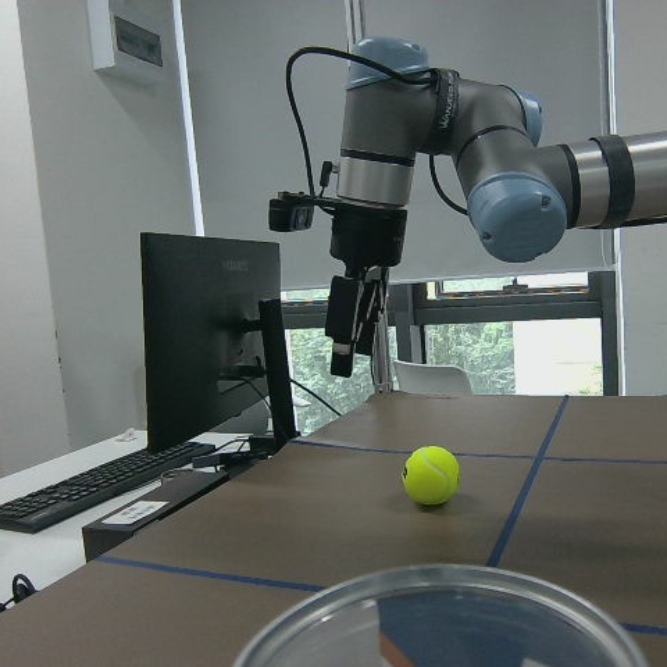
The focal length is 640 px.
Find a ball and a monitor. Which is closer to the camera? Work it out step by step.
Ball: pixel (430, 473), depth ≈ 73.0 cm
Monitor: pixel (217, 361), depth ≈ 108.5 cm
Compare the depths: 73.0 < 108.5
Closer: ball
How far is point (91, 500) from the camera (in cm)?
111.0
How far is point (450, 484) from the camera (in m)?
0.74
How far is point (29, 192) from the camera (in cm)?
200.6
